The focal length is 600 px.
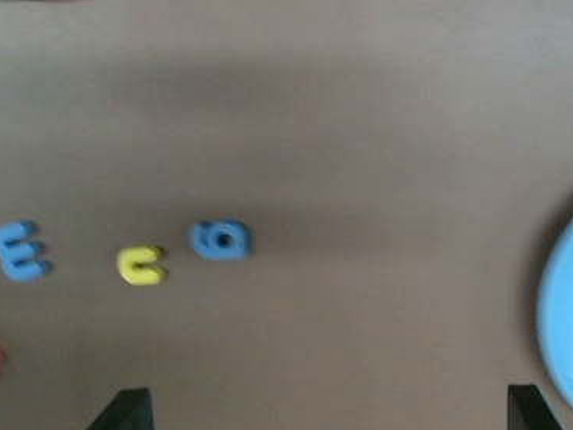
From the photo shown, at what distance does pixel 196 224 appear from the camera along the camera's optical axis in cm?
39.8

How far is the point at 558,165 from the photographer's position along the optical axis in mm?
352

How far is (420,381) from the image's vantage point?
401mm

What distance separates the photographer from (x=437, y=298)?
0.385 metres

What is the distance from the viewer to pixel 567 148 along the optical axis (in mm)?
348

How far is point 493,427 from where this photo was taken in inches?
15.82

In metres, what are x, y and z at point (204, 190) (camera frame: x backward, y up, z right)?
(-0.391, 0.016, -0.051)

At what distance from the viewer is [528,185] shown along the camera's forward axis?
1.174 ft

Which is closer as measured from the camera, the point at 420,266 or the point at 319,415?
the point at 420,266

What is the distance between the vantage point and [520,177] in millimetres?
357

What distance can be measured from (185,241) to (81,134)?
93mm

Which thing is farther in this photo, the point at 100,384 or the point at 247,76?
the point at 100,384

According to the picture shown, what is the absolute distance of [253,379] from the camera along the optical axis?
1.376ft

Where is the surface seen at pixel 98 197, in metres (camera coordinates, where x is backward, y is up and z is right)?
(-0.404, 0.012, -0.118)

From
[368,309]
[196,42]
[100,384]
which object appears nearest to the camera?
[196,42]

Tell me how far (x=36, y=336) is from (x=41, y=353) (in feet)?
0.041

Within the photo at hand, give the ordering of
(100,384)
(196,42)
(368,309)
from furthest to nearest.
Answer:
(100,384)
(368,309)
(196,42)

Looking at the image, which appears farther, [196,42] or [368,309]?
[368,309]

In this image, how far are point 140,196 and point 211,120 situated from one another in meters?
0.069

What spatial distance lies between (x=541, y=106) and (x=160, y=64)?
234 millimetres

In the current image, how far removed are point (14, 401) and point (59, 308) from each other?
7.9cm

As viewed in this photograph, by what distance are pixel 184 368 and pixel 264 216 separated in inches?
4.78

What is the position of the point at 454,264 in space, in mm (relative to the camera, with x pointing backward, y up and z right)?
(-378, -32, 108)
